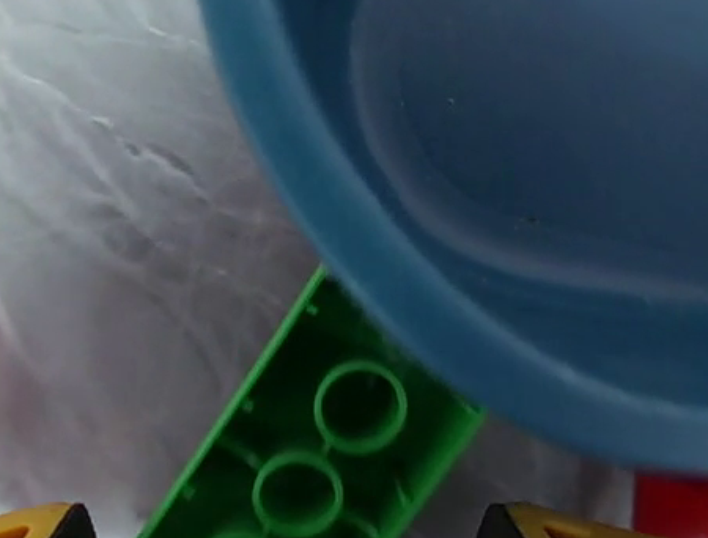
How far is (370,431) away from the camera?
0.092 meters

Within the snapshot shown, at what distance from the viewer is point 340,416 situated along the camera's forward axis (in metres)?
0.093

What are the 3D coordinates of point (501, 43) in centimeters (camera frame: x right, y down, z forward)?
(2.6, -3.9, 10.9)

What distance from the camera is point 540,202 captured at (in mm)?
111

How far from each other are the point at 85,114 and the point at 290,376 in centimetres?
5.9

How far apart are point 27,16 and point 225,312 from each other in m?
0.068

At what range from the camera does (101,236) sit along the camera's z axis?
0.110 metres

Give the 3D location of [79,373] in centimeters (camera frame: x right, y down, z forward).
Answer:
(-4.8, 1.9, 11.1)

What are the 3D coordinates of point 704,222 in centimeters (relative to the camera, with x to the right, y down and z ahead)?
(6.7, -0.7, 11.3)

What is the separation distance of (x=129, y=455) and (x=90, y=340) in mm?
22

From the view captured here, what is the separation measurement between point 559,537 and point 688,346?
1.28 inches

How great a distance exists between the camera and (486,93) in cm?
10.9

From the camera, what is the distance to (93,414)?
0.111m

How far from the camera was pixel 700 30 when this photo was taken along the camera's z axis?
0.368 feet

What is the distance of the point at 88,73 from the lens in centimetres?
10.9

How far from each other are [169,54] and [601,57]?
0.078 metres

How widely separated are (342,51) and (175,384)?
63 mm

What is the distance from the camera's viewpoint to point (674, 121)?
11.2 cm
